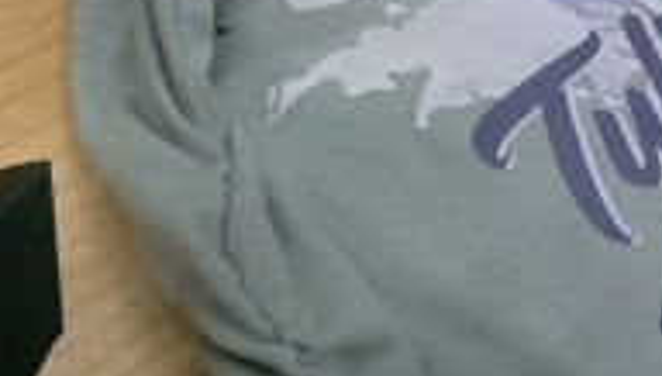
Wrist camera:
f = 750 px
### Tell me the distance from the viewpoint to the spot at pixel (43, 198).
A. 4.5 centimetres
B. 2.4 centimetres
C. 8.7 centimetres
C. 8.7 centimetres

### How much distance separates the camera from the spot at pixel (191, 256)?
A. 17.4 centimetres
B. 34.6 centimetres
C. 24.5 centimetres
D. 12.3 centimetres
D. 12.3 centimetres

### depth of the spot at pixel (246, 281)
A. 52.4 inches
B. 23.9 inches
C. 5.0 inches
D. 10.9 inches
C. 5.0 inches

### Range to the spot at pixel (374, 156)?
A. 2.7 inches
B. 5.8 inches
B. 5.8 inches

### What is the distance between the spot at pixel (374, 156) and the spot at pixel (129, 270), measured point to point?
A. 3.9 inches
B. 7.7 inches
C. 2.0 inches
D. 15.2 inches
C. 2.0 inches

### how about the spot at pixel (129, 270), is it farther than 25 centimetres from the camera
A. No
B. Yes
A. No

